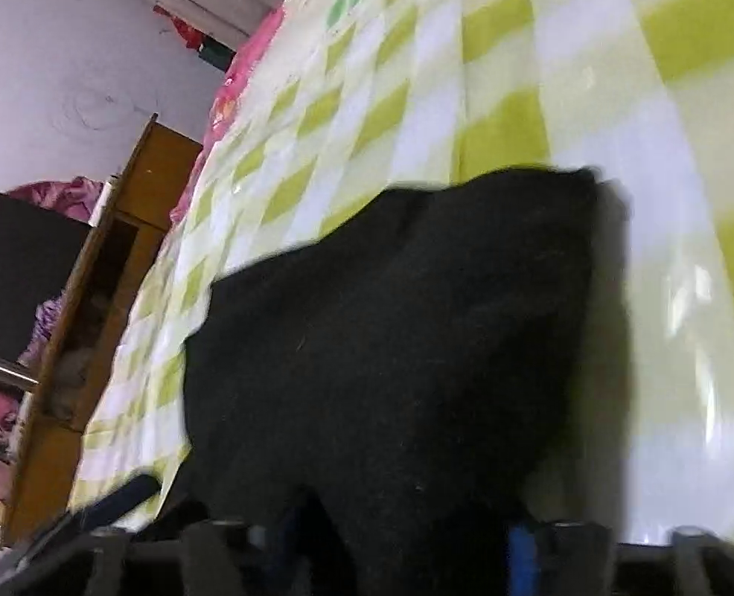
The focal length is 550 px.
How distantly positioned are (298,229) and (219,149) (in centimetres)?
46.8

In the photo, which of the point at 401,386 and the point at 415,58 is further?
the point at 415,58

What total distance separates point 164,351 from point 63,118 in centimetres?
188.4

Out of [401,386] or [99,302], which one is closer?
[401,386]

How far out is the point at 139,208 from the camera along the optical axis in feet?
5.119

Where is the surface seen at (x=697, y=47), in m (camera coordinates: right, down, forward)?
(0.107, -0.087, 0.148)

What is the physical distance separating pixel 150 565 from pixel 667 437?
0.113 meters

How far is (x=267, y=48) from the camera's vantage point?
3.608ft

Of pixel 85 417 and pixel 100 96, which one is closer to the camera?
pixel 85 417

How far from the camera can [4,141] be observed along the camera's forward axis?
5.866ft

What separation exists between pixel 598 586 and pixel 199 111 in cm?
257.2

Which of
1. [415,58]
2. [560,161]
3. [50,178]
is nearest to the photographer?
[560,161]

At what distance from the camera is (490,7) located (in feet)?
0.949

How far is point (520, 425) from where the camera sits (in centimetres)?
10.8

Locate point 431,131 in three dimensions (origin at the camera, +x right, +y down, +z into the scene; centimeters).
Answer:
(3.2, -8.6, 27.7)

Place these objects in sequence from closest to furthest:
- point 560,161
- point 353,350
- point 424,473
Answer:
1. point 424,473
2. point 353,350
3. point 560,161

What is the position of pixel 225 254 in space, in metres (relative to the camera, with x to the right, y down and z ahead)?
(-0.129, -0.041, 0.501)

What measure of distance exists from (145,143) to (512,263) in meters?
1.727

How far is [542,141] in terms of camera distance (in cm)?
19.8

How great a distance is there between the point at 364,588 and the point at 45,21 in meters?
2.737

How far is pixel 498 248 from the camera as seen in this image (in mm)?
127

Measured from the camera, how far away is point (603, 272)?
0.483 feet

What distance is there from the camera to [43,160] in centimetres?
187.2
